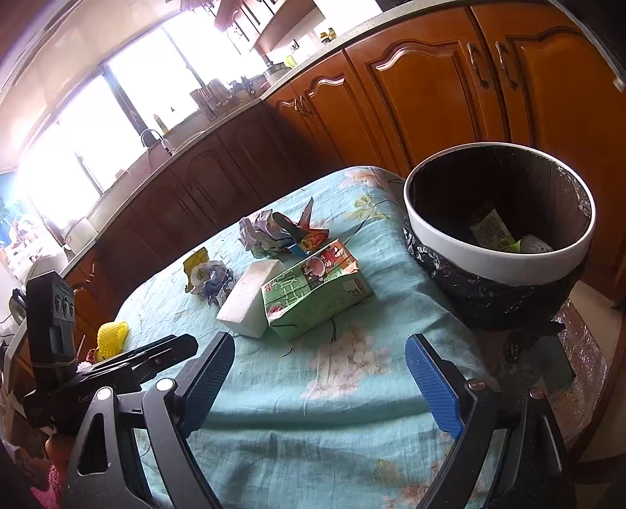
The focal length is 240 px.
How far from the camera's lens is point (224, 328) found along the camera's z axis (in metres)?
0.27

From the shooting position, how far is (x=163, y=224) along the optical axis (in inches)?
53.70

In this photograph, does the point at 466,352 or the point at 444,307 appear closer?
the point at 466,352

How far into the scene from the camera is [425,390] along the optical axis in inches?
3.44

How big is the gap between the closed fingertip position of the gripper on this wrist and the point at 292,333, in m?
0.08

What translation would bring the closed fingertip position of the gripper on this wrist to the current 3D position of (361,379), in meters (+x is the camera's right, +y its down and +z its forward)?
(0.029, 0.038, 0.020)

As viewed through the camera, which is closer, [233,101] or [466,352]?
[466,352]

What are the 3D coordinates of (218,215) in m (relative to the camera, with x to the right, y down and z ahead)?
(-0.667, -0.354, 1.515)

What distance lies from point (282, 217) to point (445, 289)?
0.20 metres

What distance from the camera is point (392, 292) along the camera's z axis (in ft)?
0.62

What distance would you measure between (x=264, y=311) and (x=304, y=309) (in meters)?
0.05

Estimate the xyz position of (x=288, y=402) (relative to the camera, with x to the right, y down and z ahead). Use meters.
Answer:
(-0.021, 0.097, 0.154)

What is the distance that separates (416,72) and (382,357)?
70.5 cm

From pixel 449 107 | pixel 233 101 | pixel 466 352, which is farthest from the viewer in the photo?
pixel 233 101

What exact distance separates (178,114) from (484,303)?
7.575 ft

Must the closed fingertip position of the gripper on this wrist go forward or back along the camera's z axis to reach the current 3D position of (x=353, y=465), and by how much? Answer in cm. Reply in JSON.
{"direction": "back", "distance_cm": 2.1}

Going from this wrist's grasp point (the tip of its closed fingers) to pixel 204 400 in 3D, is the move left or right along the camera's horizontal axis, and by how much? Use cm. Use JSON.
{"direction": "left", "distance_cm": 4.4}

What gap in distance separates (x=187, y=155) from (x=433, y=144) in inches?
54.34

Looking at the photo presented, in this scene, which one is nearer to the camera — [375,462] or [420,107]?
[375,462]

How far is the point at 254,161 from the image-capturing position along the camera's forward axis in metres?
1.46

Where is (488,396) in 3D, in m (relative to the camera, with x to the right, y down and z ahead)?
(0.061, 0.046, 0.061)

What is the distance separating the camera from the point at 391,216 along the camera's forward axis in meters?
0.27

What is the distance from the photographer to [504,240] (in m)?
0.23

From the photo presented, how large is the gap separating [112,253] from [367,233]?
5.906ft

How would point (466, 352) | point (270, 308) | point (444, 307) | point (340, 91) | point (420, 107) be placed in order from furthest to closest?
point (340, 91) → point (420, 107) → point (270, 308) → point (444, 307) → point (466, 352)

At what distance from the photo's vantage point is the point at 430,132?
0.60 metres

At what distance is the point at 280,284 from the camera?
0.21 metres
